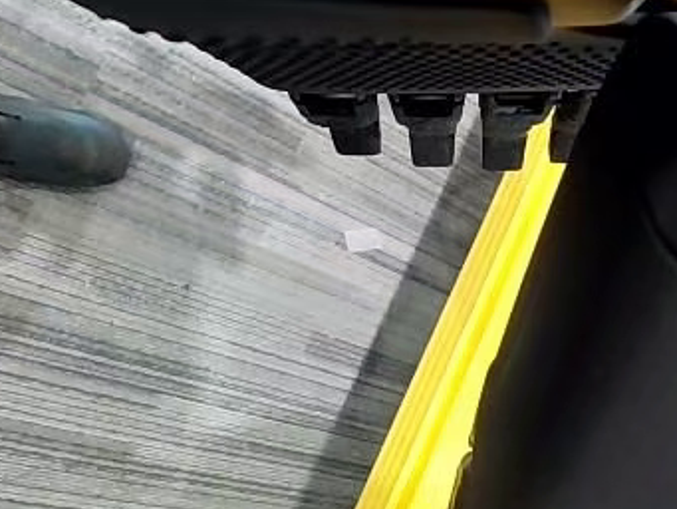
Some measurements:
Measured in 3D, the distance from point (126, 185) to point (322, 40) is 0.584 metres.
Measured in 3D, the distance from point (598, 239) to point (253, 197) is 0.614 metres.
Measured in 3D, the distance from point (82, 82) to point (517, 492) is 0.592 metres.
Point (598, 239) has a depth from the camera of 0.074 metres.
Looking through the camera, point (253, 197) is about 0.674 metres away.
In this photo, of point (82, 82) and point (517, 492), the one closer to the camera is point (517, 492).
